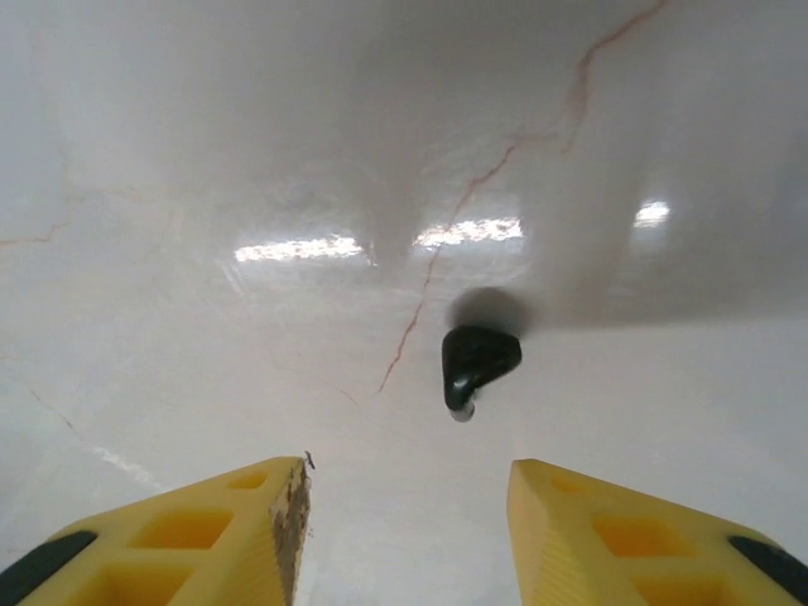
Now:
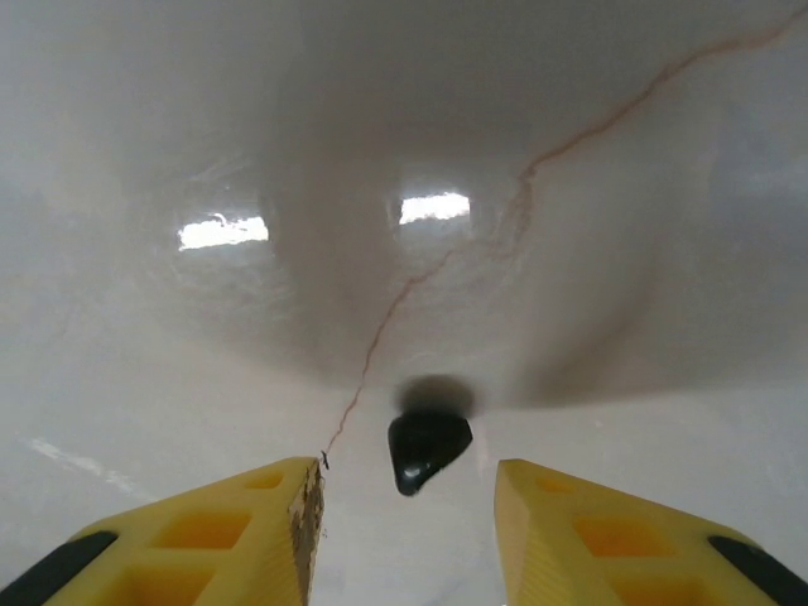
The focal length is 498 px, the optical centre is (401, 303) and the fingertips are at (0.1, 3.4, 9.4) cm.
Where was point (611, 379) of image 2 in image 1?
[669, 295]
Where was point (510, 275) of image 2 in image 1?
[567, 174]
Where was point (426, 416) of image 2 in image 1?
[478, 331]
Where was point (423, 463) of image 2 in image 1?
[471, 375]
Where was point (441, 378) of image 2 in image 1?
[495, 292]
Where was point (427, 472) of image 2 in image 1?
[475, 383]
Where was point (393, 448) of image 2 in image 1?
[445, 363]
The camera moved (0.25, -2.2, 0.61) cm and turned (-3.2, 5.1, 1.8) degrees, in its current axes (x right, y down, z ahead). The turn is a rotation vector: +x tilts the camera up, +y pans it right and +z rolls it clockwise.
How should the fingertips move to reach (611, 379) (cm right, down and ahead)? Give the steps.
In image 1: (669, 295)
Lens distortion: small
Corrected for the turn = (669, 295) rotated by (3.2, -5.1, -1.8) degrees = (614, 261)
Disparity in y = 261 - 379 = -118 px
Pixels from centre = 261 - 303 = -42 px
Depth = (focal length × move down - pixels from centre × move ahead) / disparity = (498 × (-2.2) - (-42) × 0.61) / (-118) = (-1095.6 - (-25.62)) / (-118) = -1069.98 / (-118) = 9.1 cm
Right of the camera = (x - centre x) × depth / focal length = (611 - 401) × 9.1 / 498 = 3.8 cm
Down from the camera = (y - centre y) × depth / focal length = (379 - 303) × 9.1 / 498 = 1.4 cm
From the fingertips = (right, down, depth) - fingertips = (3.8, 1.4, 9.1) - (0.1, 3.4, 9.4) = (3.7, -2.0, -0.3) cm
Would closing now pinch that exact spot? no
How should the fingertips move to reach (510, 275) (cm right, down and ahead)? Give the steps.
In image 1: (567, 174)
Lens distortion: small
Corrected for the turn = (567, 174) rotated by (3.2, -5.1, -1.8) degrees = (517, 143)
Disparity in y = 143 - 275 = -132 px
Pixels from centre = 143 - 303 = -160 px
Depth = (focal length × move down - pixels from centre × move ahead) / disparity = (498 × (-2.2) - (-160) × 0.61) / (-132) = (-1095.6 - (-97.6)) / (-132) = -998 / (-132) = 7.6 cm
Right of the camera = (x - centre x) × depth / focal length = (510 - 401) × 7.6 / 498 = 1.7 cm
Down from the camera = (y - centre y) × depth / focal length = (275 - 303) × 7.6 / 498 = -0.4 cm
From the fingertips = (right, down, depth) - fingertips = (1.7, -0.4, 7.6) - (0.1, 3.4, 9.4) = (1.6, -3.8, -1.8) cm
Would closing now pinch that exact spot? no
